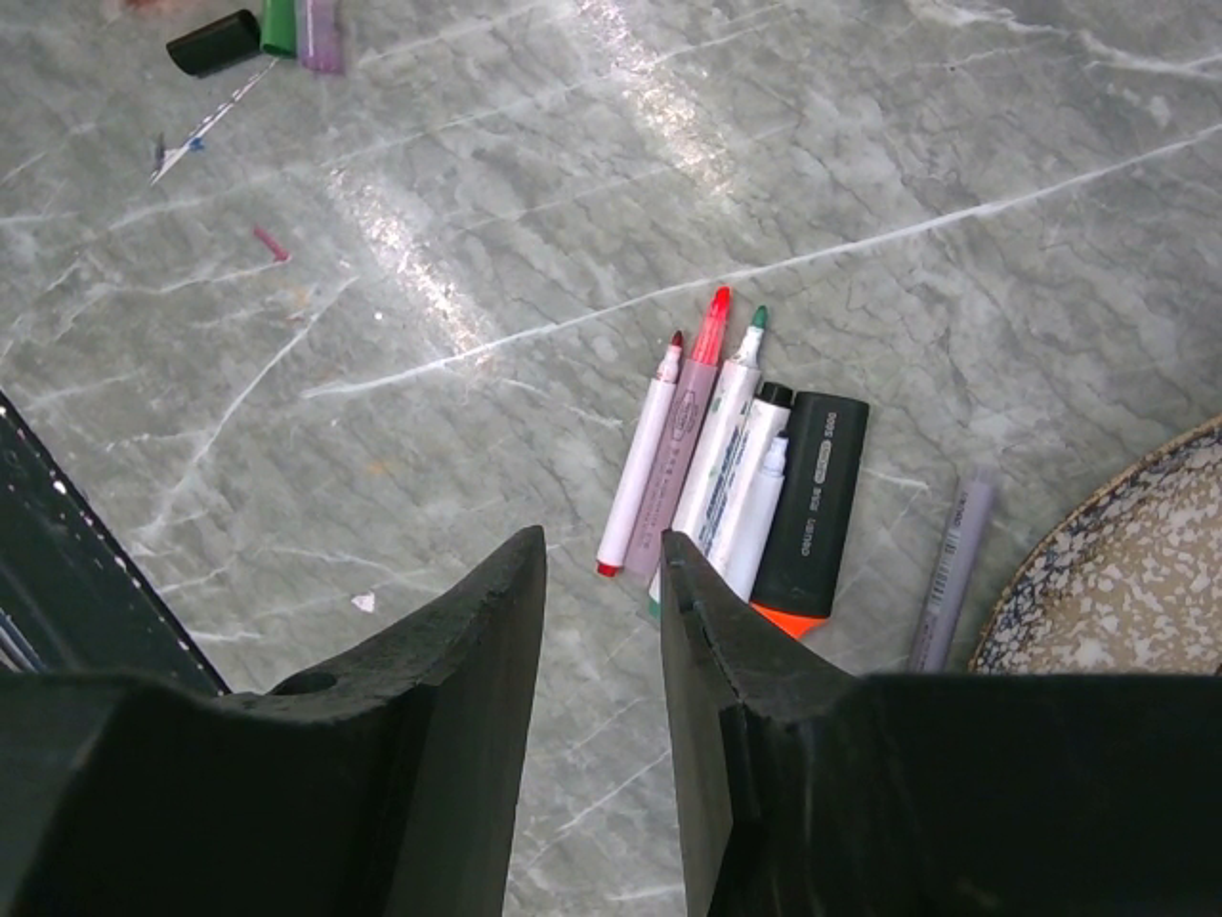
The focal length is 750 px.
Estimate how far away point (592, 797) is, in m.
0.285
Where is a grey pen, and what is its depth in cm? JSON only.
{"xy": [974, 501], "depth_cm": 23.9}
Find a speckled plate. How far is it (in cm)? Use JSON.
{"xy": [1117, 593], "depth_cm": 24.0}
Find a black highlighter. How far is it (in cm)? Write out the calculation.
Pixel: (799, 568)
Opposite edges: (778, 509), (848, 523)
Span in the image = sqrt((848 - 778)^2 + (523 - 509)^2) = 71 px
Physical span ≈ 2.3 cm
Depth = focal length * physical span / span in the image = 750 * 2.3 / 71 = 24.3 cm
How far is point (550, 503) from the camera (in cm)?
27.1
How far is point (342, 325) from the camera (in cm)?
27.3
